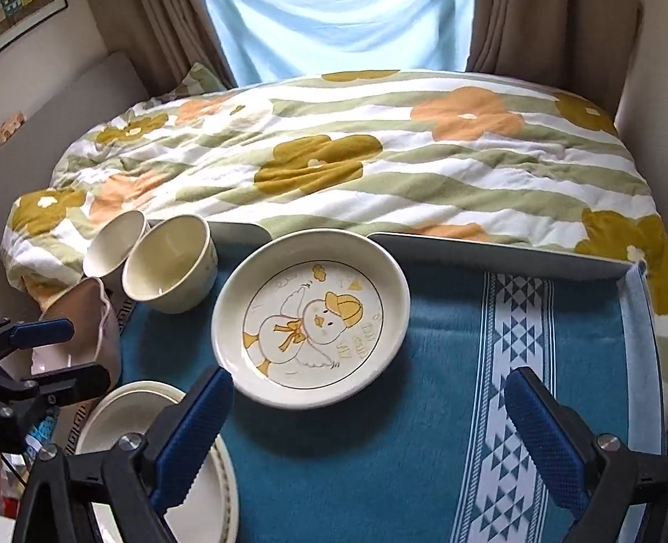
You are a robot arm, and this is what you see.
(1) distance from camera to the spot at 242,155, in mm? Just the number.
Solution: 824
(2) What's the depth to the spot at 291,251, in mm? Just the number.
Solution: 334
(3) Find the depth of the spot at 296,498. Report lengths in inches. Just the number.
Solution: 8.4
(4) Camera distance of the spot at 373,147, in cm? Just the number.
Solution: 74.2
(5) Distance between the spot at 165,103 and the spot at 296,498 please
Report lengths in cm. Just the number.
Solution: 163.2
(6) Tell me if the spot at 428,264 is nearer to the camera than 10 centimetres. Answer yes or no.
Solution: no
